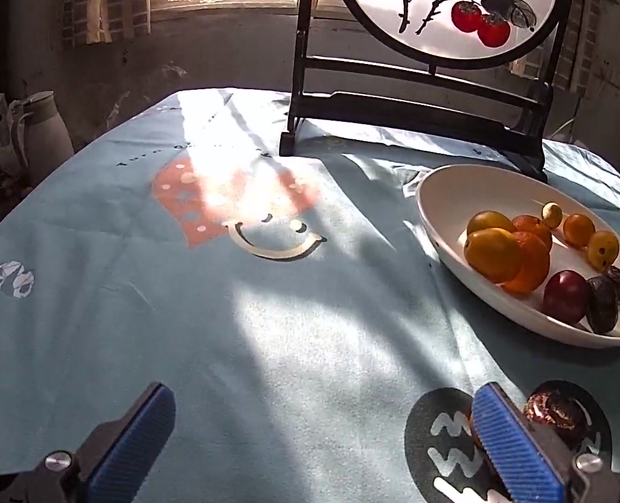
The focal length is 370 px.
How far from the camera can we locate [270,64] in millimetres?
981

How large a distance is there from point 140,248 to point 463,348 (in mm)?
239

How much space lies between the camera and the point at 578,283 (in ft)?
0.708

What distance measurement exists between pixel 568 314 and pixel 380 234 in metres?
0.165

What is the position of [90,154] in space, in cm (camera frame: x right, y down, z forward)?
(-26.0, -11.9, 37.4)

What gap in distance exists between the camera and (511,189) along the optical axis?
373 millimetres

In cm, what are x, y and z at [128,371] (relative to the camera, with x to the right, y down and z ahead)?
(-10.2, 6.5, 18.2)

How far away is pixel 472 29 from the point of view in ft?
1.241

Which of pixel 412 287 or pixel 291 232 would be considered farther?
pixel 291 232

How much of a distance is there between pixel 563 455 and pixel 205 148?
421 millimetres

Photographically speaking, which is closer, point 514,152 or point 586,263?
point 586,263

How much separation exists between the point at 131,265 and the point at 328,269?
0.144m

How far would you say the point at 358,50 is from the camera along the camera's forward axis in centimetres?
95.4

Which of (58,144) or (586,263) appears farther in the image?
(58,144)

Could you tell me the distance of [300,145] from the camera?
0.447 meters

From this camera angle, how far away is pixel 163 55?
3.162 feet

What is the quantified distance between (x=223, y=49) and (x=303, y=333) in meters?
1.013

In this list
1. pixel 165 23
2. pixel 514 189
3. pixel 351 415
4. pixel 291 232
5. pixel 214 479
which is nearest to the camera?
pixel 214 479

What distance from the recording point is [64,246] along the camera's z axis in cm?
24.9

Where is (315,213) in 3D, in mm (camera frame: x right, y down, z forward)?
(5, -34, 325)

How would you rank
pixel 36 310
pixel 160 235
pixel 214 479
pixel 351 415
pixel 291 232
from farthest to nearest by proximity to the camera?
pixel 291 232
pixel 160 235
pixel 36 310
pixel 351 415
pixel 214 479

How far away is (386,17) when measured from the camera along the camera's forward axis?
1.321 feet

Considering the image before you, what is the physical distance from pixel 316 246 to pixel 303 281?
0.043 metres
